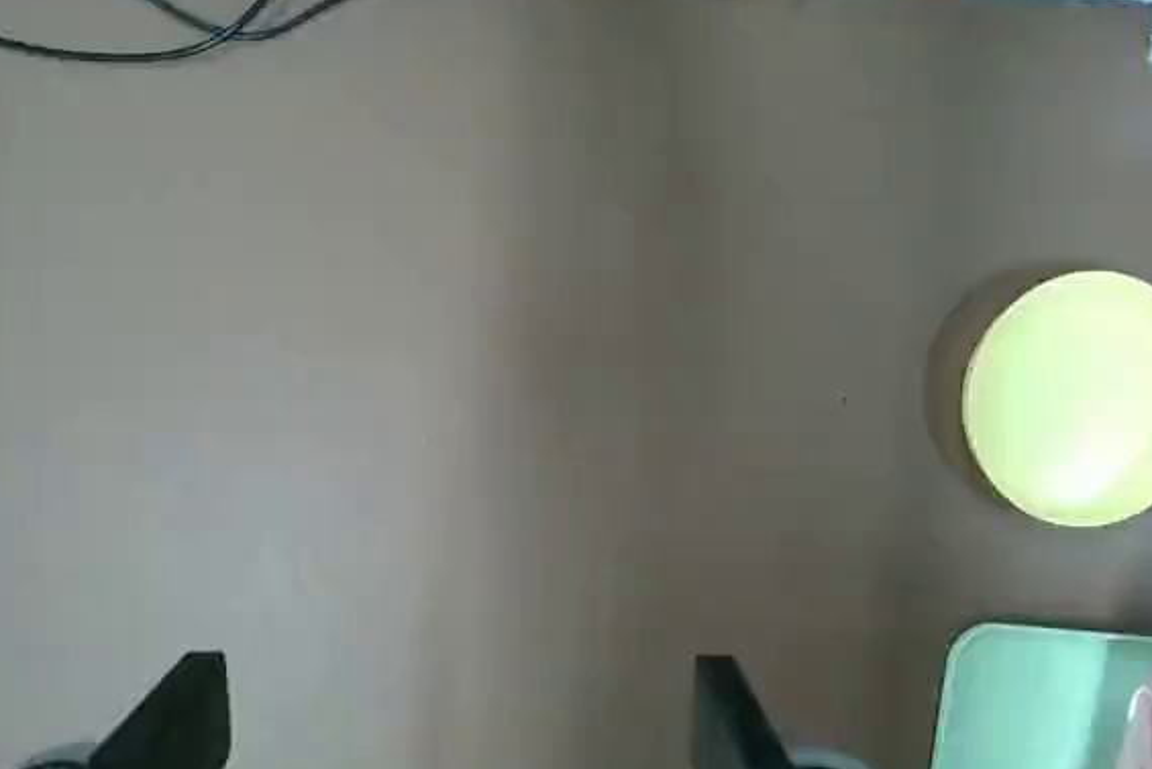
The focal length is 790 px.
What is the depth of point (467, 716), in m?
0.571
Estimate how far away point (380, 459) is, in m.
0.556
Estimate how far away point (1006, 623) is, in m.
0.593
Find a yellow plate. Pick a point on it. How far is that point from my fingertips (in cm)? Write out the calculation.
Where the fingertips would meet: pixel (465, 668), depth ≈ 15.6 cm
Yellow plate: pixel (1059, 394), depth ≈ 58.0 cm
Ahead = object depth - fingertip depth = 58.0 - 15.6 = 42.4 cm
Right of the fingertips ≈ 41.7 cm
Down from the fingertips ≈ -6.3 cm
Straight-line distance = √(ahead² + right² + down²) = √(42.4² + 41.7² + (-6.3)²) = 59.8 cm
